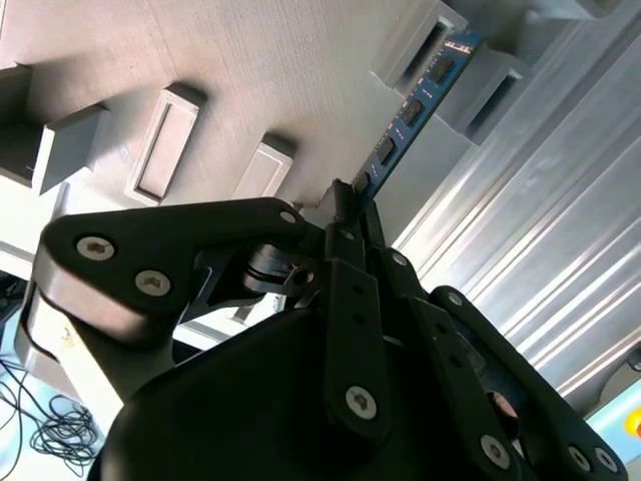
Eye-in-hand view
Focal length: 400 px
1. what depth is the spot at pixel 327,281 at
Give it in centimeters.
Roughly 9.7 centimetres.
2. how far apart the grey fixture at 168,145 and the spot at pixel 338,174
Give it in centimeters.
Roughly 8.2 centimetres.
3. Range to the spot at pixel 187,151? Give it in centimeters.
Roughly 19.5 centimetres.
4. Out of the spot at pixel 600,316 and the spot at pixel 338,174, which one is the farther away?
The spot at pixel 600,316.
